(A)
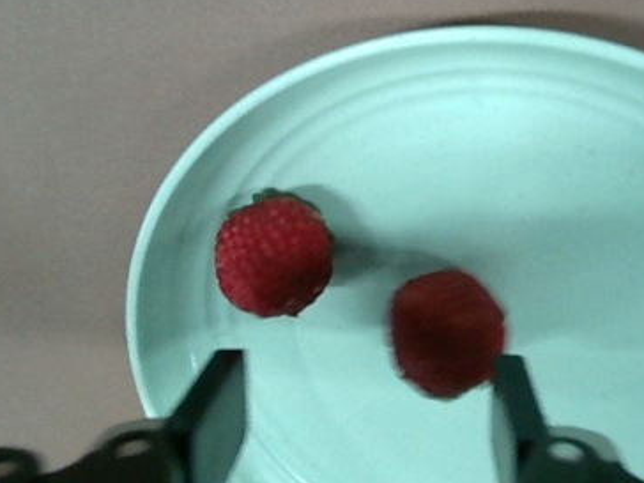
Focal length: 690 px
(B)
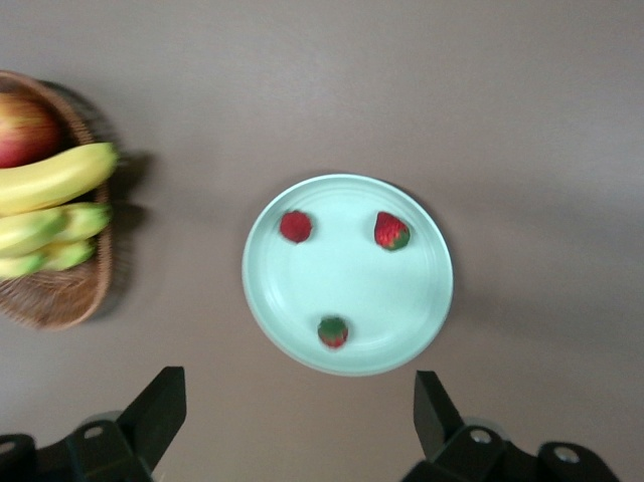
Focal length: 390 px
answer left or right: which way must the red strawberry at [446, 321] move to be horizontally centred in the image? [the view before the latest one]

Left.

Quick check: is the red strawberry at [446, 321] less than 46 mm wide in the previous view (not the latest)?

Yep.

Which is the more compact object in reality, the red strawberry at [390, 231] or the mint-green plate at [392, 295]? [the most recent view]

The red strawberry.

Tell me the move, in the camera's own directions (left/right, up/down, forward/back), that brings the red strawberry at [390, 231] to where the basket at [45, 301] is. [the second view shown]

Left 392 mm; down 79 mm; forward 121 mm.

